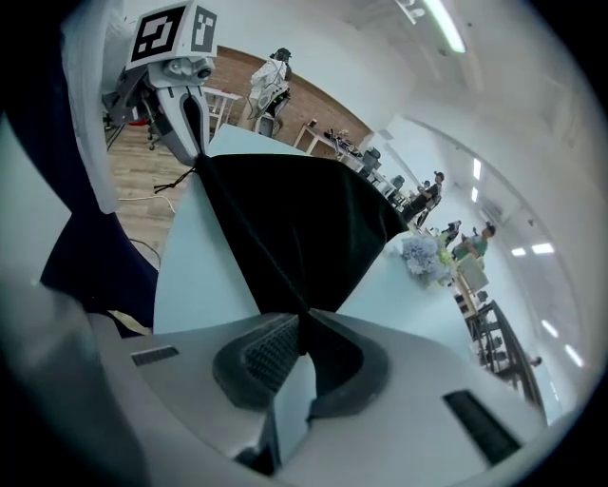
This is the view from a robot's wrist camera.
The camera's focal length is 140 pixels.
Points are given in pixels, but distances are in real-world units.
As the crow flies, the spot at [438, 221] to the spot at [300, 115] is 5.95 m.
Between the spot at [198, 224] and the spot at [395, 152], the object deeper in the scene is the spot at [395, 152].
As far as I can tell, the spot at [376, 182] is 3.29 m from the camera.
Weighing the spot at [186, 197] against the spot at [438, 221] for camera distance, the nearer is the spot at [186, 197].
